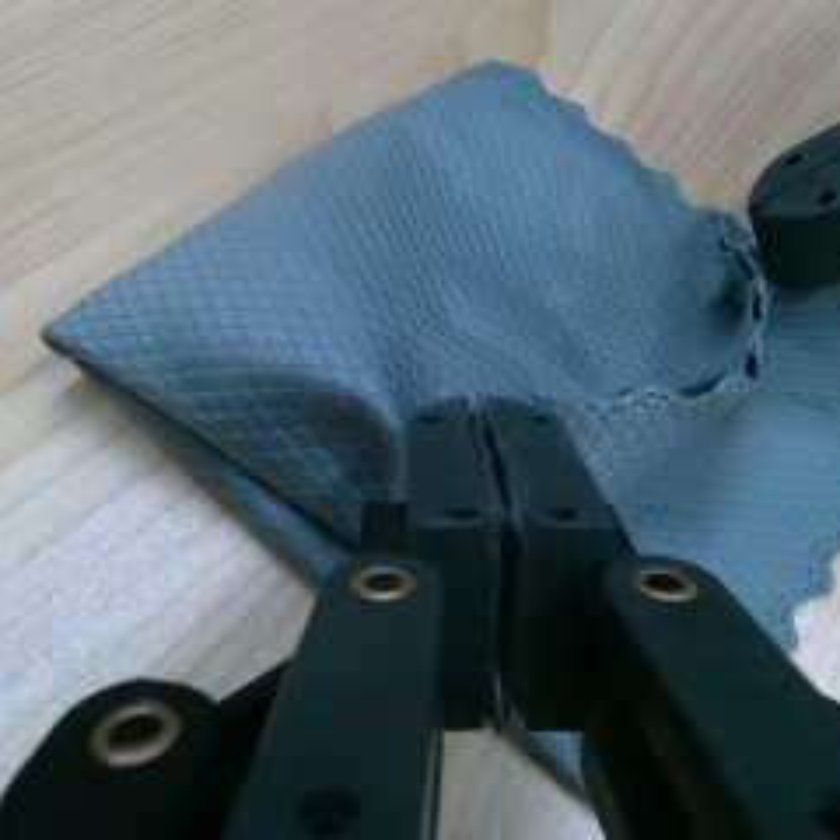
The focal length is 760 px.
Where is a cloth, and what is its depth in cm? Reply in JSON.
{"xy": [467, 257], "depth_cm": 13.7}
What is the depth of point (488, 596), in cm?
7.7
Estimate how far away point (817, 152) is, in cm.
14.2
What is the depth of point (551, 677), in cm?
7.6
